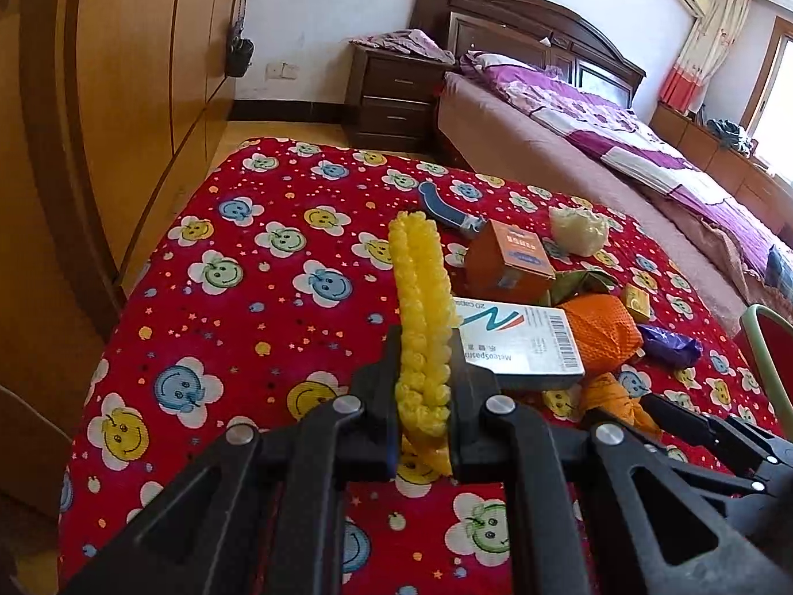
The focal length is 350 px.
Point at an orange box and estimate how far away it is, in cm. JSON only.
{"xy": [507, 267], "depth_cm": 22.0}
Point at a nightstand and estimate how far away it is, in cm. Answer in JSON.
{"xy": [392, 90], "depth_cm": 158.1}
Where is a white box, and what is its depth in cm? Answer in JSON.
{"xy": [526, 344], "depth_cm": 18.3}
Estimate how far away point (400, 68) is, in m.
1.525
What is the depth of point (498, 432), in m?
0.070
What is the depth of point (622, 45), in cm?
220.1
